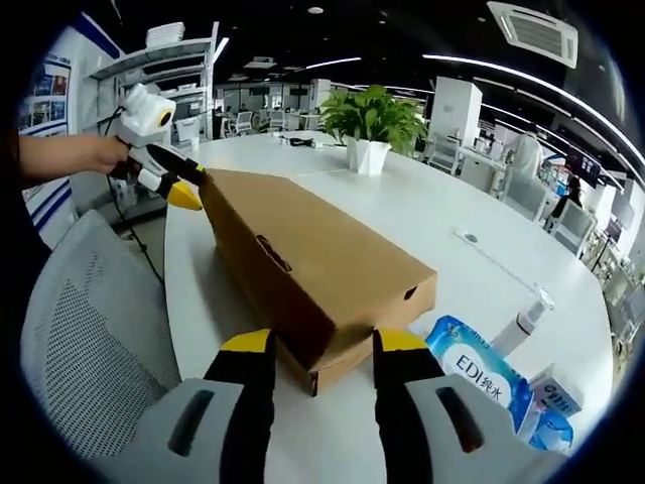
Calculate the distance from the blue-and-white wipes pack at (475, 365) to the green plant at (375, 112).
About 643 mm
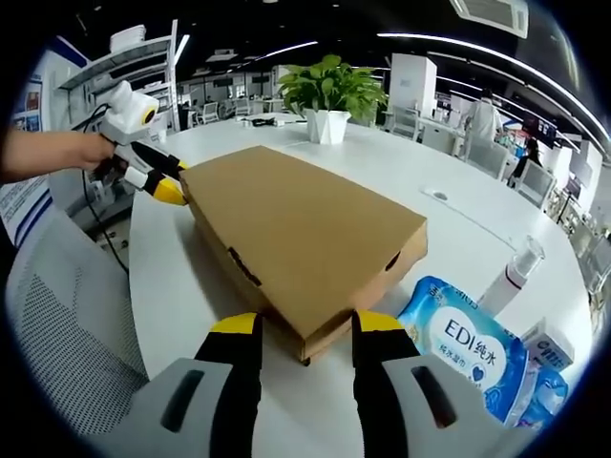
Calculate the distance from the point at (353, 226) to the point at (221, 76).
About 7642 mm
